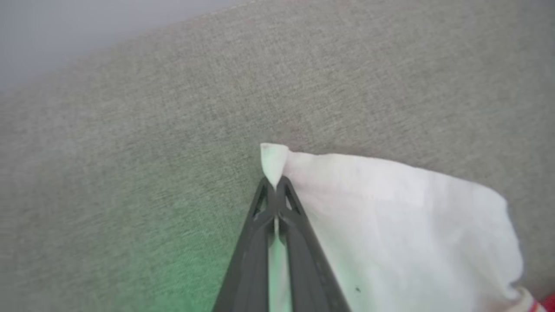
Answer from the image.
So how far away from us is the spot at pixel 179,60 in this picture? Measure in cm. Format: JSON
Answer: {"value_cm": 12.9}
how far away is the spot at pixel 99,298 from the camera in this shot
Measure in cm. Format: JSON
Answer: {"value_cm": 10.4}
Tell me the distance from the camera to the spot at pixel 342,57. Measure in cm. Format: JSON
Answer: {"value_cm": 13.7}
What's the camera depth reading for the spot at pixel 157,85? Measure in cm. Format: JSON
Answer: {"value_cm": 12.6}
How much distance lies between the spot at pixel 139,278 and the spot at pixel 99,298, point to point? Measure in cm. Format: JSON
Answer: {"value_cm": 2.4}
The spot at pixel 39,92 closer than 5 centimetres to the lens? Format: JSON
Answer: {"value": false}
What depth would a depth sensor at the camera report for the spot at pixel 98,155? Measure in cm. Format: JSON
Answer: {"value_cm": 11.7}
